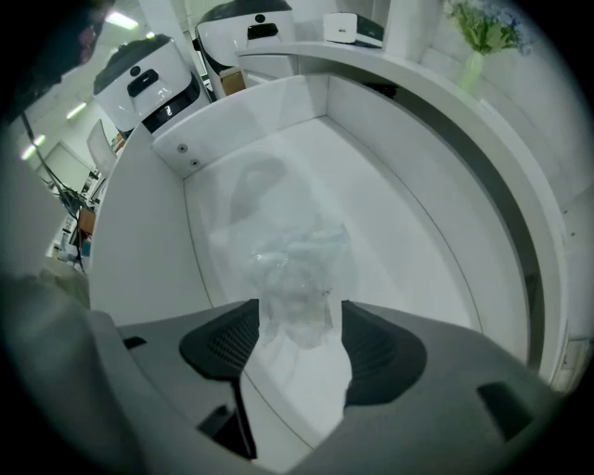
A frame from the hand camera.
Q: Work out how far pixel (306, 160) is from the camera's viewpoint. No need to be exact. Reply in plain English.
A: As far as I can tell, pixel (306, 160) is 18 centimeters from the camera.
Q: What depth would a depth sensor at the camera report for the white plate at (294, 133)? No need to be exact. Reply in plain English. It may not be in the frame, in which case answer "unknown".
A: unknown
